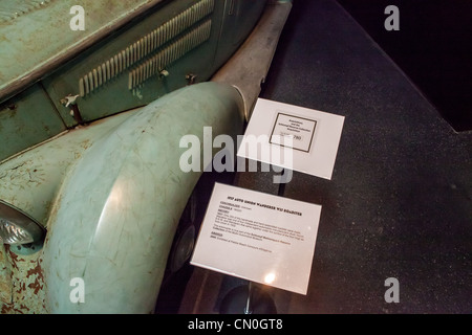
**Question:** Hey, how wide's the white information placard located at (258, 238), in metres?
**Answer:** 0.30

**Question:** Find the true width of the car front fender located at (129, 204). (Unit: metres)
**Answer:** 0.30

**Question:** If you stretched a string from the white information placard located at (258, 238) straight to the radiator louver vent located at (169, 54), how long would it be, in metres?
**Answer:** 0.78

